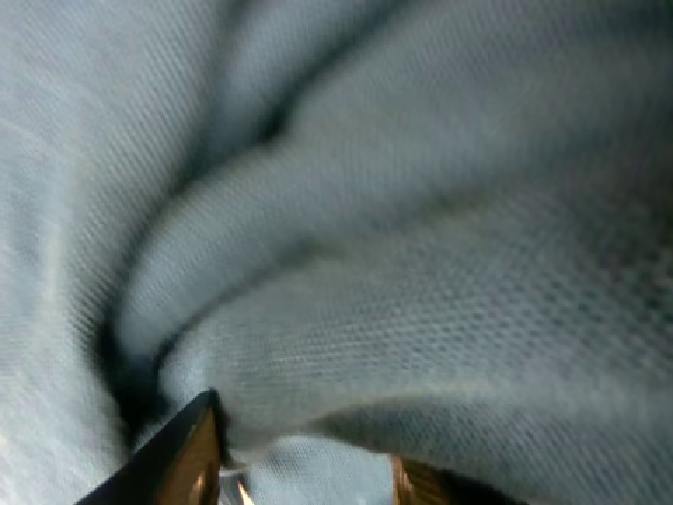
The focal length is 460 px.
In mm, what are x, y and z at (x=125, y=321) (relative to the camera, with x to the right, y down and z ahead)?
(-41, 13, 85)

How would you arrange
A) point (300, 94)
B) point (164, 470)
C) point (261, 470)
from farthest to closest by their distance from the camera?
point (261, 470) → point (300, 94) → point (164, 470)

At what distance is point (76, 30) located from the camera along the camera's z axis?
0.076 m

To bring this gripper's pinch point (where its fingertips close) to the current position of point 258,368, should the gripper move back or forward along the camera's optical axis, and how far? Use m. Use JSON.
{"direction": "back", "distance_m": 0.021}

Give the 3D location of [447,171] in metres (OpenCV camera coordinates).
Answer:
(0.017, -0.012, 0.070)

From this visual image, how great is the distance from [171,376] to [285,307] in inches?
1.25

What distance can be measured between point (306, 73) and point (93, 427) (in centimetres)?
8.2

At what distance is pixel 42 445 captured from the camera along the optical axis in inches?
3.88

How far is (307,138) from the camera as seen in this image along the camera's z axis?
78 mm

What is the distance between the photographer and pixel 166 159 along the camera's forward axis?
0.253ft

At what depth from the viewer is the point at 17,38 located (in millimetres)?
84

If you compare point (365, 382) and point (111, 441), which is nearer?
point (365, 382)

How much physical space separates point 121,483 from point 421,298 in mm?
47

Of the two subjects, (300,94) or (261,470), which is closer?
(300,94)

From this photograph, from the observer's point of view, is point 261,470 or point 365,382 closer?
point 365,382

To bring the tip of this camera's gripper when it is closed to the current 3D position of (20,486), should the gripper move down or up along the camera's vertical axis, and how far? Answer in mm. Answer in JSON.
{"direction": "down", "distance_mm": 24}

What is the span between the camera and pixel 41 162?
8.7 centimetres

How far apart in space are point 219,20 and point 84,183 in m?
0.037

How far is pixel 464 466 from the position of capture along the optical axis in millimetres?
63

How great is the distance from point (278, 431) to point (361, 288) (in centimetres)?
3.2

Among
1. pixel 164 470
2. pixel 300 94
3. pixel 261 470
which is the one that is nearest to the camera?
pixel 164 470

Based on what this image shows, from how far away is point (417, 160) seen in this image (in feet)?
0.233

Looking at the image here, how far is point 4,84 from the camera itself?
0.290 feet

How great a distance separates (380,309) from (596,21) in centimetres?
5.7

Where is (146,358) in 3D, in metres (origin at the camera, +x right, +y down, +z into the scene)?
(-0.038, 0.021, 0.088)

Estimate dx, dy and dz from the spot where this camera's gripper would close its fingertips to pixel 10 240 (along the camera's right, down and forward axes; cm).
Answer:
(-6.6, -3.7, 0.1)

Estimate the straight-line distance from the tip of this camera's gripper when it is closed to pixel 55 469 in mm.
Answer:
60
